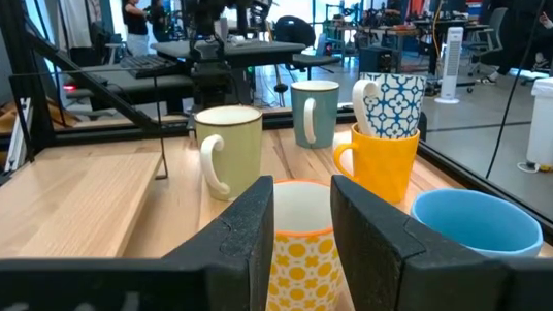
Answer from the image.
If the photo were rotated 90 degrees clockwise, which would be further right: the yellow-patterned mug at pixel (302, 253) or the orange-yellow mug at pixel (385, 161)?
the orange-yellow mug

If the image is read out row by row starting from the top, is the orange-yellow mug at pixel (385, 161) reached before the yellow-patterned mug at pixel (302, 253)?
yes

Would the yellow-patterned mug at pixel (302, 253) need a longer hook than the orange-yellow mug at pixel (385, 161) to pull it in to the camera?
no

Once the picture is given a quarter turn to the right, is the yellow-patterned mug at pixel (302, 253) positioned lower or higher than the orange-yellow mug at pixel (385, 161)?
higher

